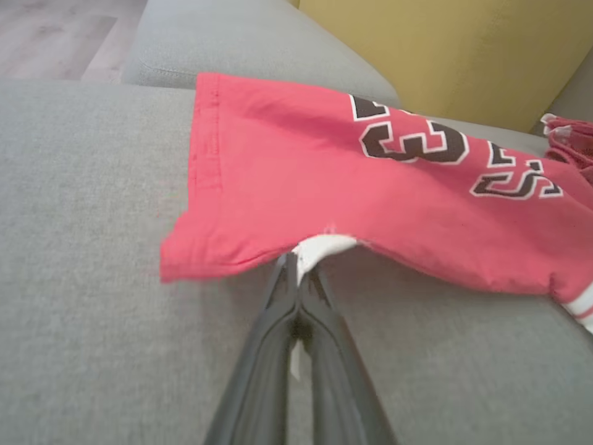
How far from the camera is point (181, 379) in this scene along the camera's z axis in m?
0.128

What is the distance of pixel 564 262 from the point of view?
221mm

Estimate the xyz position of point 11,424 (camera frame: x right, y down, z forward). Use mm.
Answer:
(-108, 76, 104)

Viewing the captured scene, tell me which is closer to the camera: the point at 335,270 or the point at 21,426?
the point at 21,426

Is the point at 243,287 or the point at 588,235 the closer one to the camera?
the point at 243,287

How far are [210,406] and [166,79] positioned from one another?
522 mm

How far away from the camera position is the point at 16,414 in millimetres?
106

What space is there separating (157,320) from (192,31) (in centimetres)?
62.9

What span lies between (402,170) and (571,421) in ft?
0.623

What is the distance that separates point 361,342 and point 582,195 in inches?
9.03

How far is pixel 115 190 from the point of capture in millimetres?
196

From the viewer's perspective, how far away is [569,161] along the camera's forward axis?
0.392 metres

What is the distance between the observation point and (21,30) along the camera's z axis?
4.626 feet

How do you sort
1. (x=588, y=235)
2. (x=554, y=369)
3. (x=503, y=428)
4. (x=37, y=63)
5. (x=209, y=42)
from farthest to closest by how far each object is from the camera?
(x=37, y=63) > (x=209, y=42) > (x=588, y=235) > (x=554, y=369) > (x=503, y=428)

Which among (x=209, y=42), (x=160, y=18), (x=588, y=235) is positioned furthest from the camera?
(x=160, y=18)

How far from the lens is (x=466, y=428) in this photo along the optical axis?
0.141 m

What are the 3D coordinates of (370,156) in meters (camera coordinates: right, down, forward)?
(0.062, -0.056, 0.255)

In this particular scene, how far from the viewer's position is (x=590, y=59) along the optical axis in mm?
632

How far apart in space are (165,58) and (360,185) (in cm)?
46.5

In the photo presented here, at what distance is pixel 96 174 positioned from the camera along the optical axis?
0.666ft

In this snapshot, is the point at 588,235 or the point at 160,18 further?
the point at 160,18

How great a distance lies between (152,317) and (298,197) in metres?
0.115

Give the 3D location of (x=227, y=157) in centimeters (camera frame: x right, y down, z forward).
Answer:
(-5.3, -4.9, 23.3)
